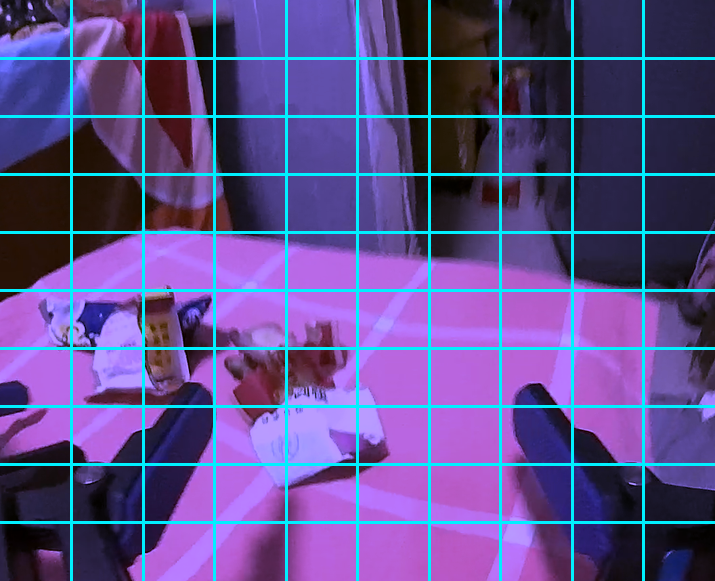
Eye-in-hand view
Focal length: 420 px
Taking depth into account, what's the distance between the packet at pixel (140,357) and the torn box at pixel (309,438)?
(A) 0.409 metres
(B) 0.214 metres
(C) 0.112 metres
C
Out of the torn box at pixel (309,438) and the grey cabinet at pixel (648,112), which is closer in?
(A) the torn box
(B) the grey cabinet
A
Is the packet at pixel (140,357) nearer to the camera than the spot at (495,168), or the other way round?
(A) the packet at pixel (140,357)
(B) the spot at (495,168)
A
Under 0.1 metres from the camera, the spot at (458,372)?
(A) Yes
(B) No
B
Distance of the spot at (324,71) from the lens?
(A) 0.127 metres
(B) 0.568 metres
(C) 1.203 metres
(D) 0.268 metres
B
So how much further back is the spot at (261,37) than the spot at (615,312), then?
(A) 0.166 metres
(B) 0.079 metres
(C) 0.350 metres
C
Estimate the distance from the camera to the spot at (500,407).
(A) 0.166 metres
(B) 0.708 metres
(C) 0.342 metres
A
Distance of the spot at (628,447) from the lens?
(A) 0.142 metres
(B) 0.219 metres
A
